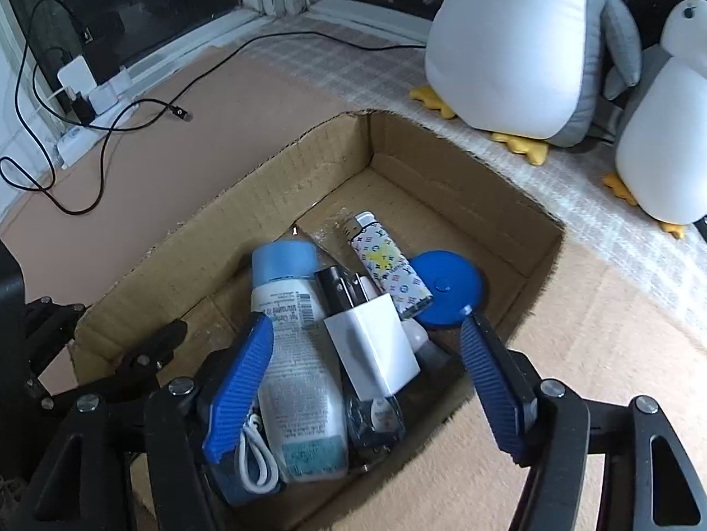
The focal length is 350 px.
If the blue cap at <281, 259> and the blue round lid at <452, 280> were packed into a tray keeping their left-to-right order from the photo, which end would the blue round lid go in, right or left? right
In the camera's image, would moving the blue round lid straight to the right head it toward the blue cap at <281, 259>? no
